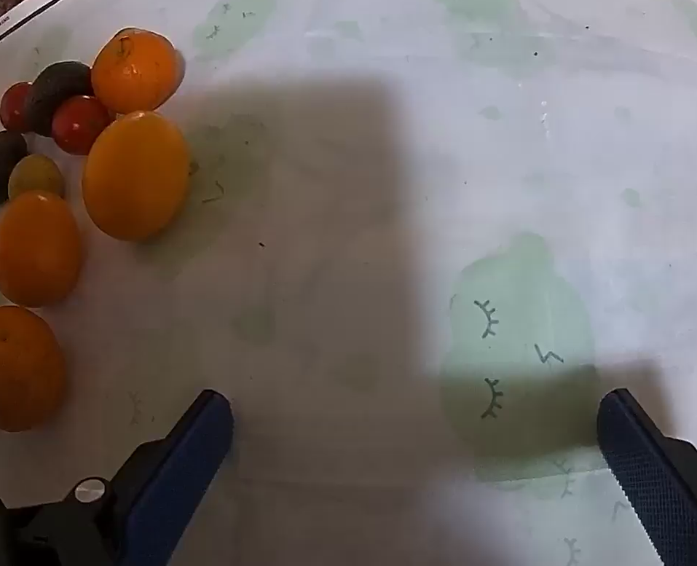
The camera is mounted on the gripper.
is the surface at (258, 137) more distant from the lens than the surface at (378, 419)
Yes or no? yes
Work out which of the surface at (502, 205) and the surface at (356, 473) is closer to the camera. That's the surface at (356, 473).
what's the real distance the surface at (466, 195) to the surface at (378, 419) 7.3 cm
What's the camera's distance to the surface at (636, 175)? 12.9 cm or so.
